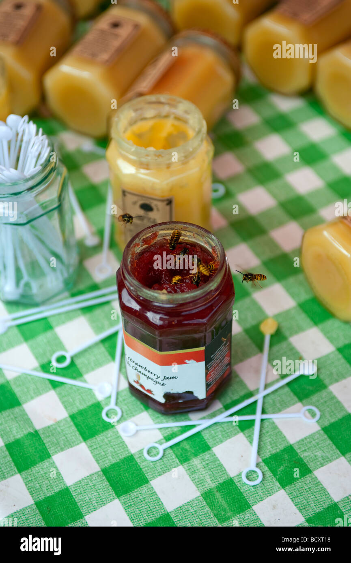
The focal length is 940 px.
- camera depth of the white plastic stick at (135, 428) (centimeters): 62.1
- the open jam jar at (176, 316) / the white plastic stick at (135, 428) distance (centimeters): 10.2
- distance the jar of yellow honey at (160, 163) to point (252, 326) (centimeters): 13.4
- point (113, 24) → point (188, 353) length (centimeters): 33.8
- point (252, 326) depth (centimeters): 67.1
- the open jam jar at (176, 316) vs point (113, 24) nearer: open jam jar at (176, 316)
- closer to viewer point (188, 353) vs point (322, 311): point (188, 353)
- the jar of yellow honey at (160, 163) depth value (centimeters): 63.5
